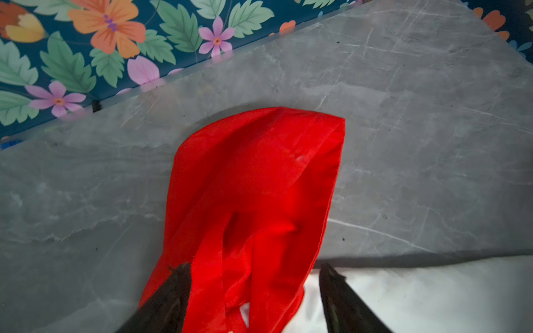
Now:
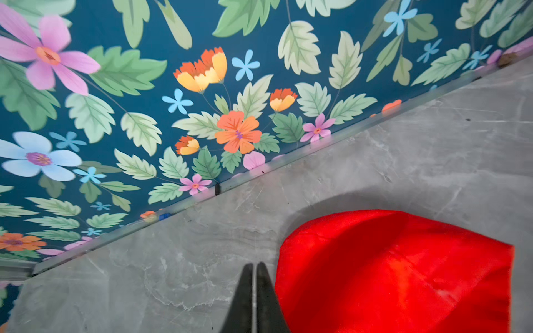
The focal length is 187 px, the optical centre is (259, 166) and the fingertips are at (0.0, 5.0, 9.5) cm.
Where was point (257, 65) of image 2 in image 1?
out of view
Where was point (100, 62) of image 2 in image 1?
out of view
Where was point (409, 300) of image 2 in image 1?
[276, 168]
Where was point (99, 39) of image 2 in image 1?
out of view
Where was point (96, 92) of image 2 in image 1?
out of view
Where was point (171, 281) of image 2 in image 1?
[31, 216]
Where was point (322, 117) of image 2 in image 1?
[219, 22]
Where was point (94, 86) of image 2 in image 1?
out of view
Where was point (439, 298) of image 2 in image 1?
[296, 163]
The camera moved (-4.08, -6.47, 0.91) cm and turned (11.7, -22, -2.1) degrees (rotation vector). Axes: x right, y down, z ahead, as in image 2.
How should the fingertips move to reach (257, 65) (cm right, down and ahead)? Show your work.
Same point in image 1: out of view, so can't triangulate
Depth by eye ≈ 22.7 cm
Right of the camera ≈ -0.2 cm
Down from the camera ≈ -11.6 cm
Offset = (right, down, depth) - fingertips = (-0.2, -11.6, 22.7) - (0.0, 5.0, 9.5) = (-0.2, -16.6, 13.2) cm
Between the fingers? no
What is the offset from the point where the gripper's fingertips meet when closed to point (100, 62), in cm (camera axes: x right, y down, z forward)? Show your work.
Same point in image 1: out of view, so can't triangulate
Depth by eye ≈ 19.1 cm
Right of the camera ≈ -16.3 cm
Down from the camera ≈ -10.1 cm
Offset = (right, down, depth) - fingertips = (-16.3, -10.1, 19.1) - (0.0, 5.0, 9.5) = (-16.3, -15.1, 9.6) cm
Between the fingers? no
